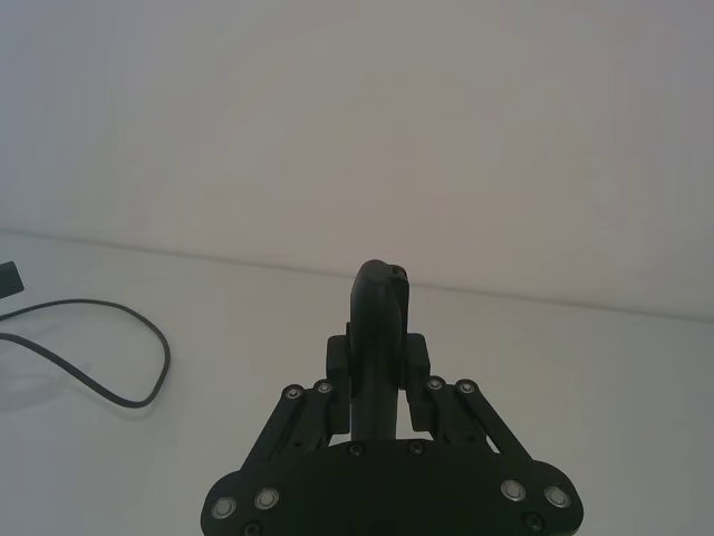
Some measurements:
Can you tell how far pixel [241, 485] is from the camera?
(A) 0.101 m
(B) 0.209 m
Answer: A
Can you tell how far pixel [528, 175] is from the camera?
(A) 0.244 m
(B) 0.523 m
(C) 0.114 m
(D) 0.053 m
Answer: B
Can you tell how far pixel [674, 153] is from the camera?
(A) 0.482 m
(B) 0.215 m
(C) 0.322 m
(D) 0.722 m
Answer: A
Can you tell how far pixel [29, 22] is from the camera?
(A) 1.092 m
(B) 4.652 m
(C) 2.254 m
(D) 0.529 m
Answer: D
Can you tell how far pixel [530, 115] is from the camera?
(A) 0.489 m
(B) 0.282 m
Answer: A
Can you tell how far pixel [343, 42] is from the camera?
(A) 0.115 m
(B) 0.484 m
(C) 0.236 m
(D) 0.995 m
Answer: B
